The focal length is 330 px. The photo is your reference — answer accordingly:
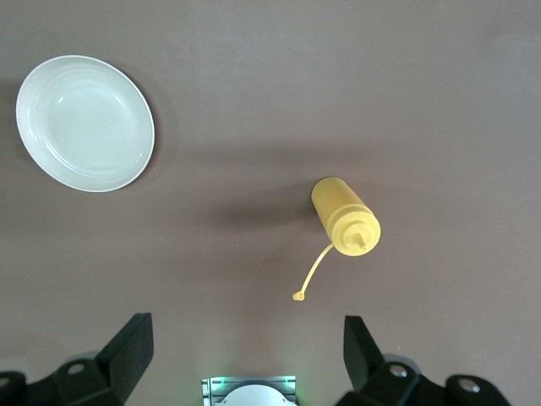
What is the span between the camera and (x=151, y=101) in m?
0.497

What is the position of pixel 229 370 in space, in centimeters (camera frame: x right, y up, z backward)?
(-8.9, -34.5, -67.3)

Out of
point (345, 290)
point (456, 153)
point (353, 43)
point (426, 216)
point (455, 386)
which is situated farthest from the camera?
point (345, 290)

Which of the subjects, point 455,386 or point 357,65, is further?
point 357,65

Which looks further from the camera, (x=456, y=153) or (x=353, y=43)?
(x=456, y=153)

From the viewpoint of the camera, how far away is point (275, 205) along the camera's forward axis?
559 millimetres

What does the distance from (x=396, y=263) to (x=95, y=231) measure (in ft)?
1.777

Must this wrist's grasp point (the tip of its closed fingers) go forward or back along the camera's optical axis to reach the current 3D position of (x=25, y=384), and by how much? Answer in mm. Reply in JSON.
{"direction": "back", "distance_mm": 50}

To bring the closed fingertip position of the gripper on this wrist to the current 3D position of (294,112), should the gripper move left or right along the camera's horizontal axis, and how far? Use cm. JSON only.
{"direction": "right", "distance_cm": 4.5}

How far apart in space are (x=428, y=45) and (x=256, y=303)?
52.0 centimetres

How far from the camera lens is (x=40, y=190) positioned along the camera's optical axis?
1.754 feet

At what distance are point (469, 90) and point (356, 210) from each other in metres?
0.300

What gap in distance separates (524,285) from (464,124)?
357 mm

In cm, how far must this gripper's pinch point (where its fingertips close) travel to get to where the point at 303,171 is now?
40.0

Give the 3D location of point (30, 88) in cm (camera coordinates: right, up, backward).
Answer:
(-34.8, 16.7, -46.6)

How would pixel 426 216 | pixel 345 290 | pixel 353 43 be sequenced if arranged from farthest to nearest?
pixel 345 290, pixel 426 216, pixel 353 43

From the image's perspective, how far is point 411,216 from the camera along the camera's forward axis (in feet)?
1.890

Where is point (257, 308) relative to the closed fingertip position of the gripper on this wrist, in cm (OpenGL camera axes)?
(-1.8, -13.9, -46.2)

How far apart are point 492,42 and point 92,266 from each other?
2.461 ft

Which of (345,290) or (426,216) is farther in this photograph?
(345,290)

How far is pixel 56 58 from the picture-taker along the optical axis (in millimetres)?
452

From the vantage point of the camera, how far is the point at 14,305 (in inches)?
23.73

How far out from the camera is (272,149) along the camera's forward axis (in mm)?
528

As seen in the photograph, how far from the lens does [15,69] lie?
18.71 inches

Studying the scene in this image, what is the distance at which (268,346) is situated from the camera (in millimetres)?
657

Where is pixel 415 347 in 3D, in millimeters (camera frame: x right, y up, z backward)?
(296, -296, -673)

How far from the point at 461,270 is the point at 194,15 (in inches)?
24.87
